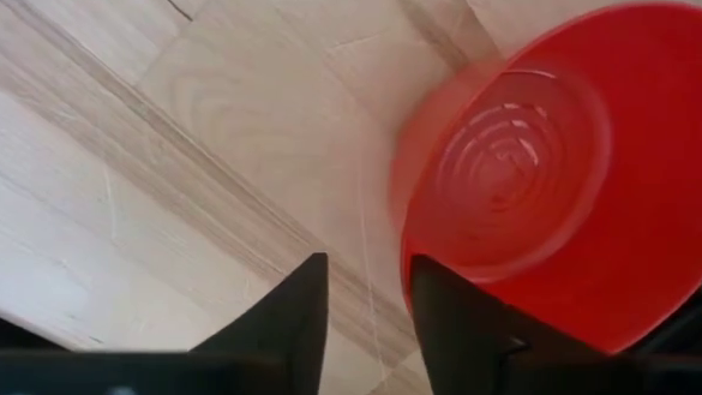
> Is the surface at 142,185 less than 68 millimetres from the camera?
nope
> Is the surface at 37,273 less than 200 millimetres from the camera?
yep
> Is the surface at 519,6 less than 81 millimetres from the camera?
nope
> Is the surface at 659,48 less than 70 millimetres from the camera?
nope
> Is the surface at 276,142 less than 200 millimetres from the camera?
yep
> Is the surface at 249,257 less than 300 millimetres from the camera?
yep
